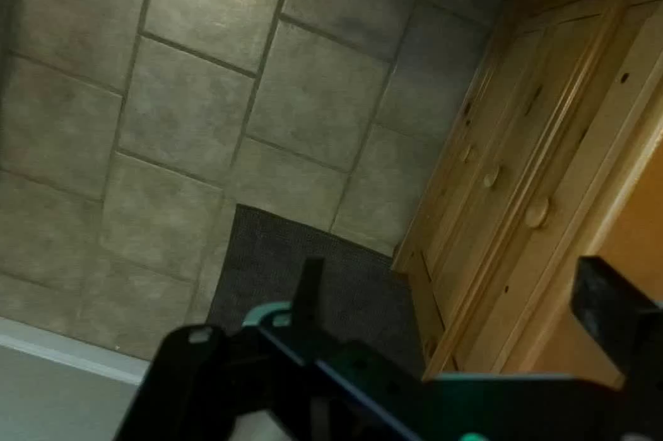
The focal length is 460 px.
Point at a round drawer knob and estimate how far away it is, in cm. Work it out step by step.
Location: (537, 211)
Edges: (530, 228), (543, 197)
Span in the image = sqrt((543 - 530)**2 + (228 - 197)**2) = 34 px
Real span ~ 4.0 cm
Depth = focal length * real span / span in the image = 460 * 4.0 / 34 = 54.1 cm
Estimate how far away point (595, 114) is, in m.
0.550
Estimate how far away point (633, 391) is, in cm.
8.4
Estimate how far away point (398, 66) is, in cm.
115.5
